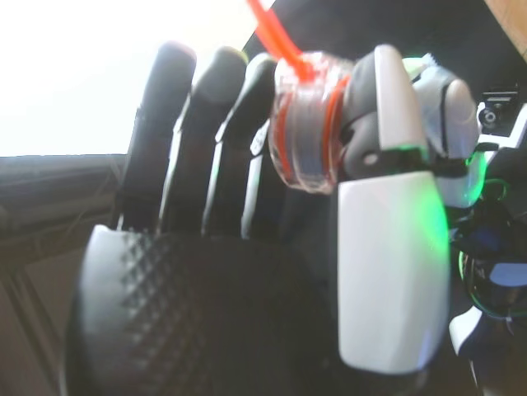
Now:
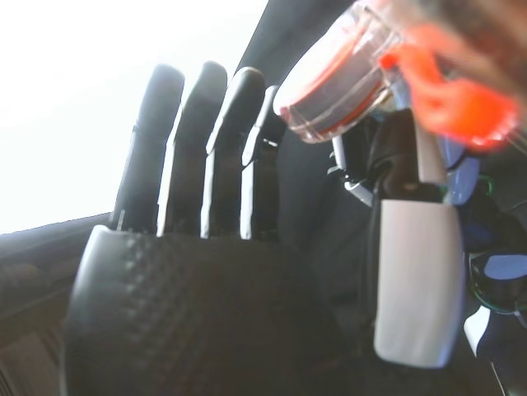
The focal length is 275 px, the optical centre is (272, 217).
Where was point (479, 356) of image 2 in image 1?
[460, 355]
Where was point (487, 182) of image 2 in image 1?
[501, 187]
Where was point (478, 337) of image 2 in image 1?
[464, 337]
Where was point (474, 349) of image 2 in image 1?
[457, 348]
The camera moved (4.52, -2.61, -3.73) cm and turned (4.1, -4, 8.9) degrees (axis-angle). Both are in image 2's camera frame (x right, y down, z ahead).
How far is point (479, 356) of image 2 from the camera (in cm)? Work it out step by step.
In image 1: (460, 355)
Lens distortion: too large to triangulate
Depth: about 52.5 cm
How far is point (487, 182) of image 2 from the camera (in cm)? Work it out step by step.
In image 1: (501, 187)
Lens distortion: too large to triangulate
Depth: about 55.8 cm
